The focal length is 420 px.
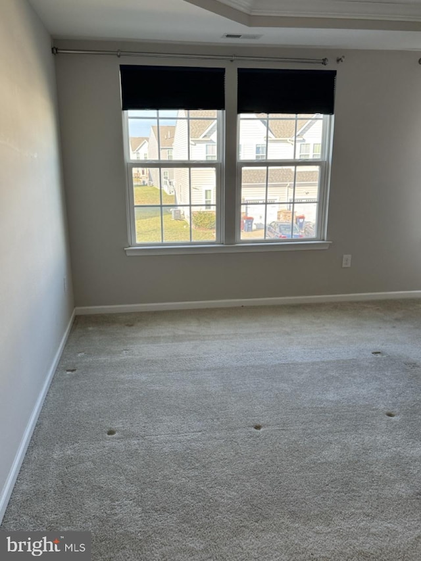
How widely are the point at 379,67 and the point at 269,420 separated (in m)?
3.28

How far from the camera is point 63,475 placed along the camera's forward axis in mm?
1882

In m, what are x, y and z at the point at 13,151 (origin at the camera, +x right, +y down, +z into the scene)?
(-0.99, -0.65, 2.10)

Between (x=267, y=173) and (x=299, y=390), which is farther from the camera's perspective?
(x=267, y=173)

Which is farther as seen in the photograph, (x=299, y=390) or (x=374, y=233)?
(x=374, y=233)

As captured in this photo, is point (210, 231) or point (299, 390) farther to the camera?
point (210, 231)

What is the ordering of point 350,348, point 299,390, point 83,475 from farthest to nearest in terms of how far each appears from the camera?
point 350,348, point 299,390, point 83,475

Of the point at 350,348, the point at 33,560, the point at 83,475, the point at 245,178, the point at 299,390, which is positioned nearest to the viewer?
the point at 33,560

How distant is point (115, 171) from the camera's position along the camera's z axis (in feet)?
11.9

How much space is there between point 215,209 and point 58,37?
73.1 inches

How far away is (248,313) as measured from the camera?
3.92m

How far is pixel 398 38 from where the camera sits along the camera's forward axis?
334cm

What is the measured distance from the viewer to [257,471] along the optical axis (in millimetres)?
1915

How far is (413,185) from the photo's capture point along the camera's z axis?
4082mm

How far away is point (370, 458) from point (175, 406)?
1064 millimetres

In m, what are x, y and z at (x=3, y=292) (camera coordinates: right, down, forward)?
(-0.91, 0.05, 1.83)

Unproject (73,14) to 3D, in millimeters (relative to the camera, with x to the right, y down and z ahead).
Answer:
(-907, -1763, 2764)

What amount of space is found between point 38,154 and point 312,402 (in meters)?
2.29

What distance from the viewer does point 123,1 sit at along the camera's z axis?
254 cm

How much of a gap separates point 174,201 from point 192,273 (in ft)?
2.27

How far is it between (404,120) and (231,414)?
3.22 m

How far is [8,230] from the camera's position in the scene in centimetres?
195

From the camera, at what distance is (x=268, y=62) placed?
359 cm
